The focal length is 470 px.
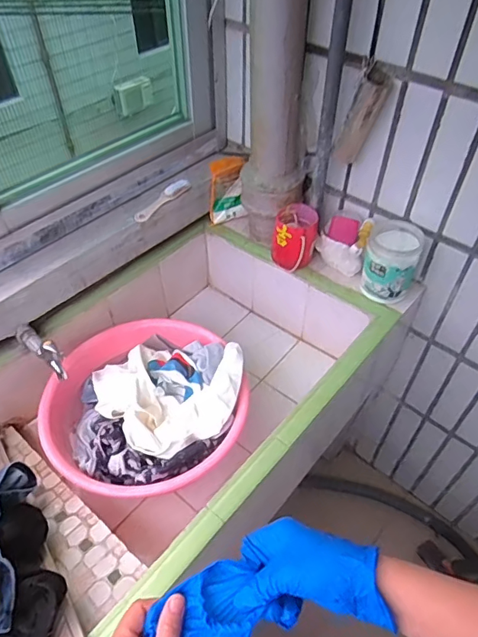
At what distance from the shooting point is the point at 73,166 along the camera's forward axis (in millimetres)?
961

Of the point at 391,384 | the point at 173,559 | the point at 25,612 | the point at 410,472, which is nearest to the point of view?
the point at 25,612

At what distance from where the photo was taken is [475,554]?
1446 mm

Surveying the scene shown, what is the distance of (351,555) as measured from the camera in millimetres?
391

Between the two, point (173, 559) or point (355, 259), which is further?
point (355, 259)

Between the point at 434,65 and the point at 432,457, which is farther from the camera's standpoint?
the point at 432,457

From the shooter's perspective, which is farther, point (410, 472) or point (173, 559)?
point (410, 472)

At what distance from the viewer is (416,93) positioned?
0.82 meters

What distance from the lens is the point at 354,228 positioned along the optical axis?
101.9 cm

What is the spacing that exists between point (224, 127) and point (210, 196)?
0.20m

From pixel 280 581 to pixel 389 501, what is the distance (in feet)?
4.10

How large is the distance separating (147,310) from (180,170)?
13.77 inches

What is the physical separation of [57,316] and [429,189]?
791mm

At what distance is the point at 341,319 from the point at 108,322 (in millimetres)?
523

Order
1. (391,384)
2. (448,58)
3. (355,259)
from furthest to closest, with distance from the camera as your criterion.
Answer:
(391,384)
(355,259)
(448,58)

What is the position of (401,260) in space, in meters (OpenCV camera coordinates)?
(0.323, -0.115, 0.923)

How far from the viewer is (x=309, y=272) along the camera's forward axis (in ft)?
3.50

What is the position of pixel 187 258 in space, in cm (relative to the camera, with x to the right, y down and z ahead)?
(-13.1, -15.4, 119.6)

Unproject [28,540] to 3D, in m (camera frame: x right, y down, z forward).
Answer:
(-0.300, 0.317, 0.664)

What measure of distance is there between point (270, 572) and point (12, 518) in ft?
1.47

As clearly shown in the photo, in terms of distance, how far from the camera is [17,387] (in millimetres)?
942

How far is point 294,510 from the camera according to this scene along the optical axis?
1.41 m

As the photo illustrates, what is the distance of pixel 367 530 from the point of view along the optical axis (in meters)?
1.43
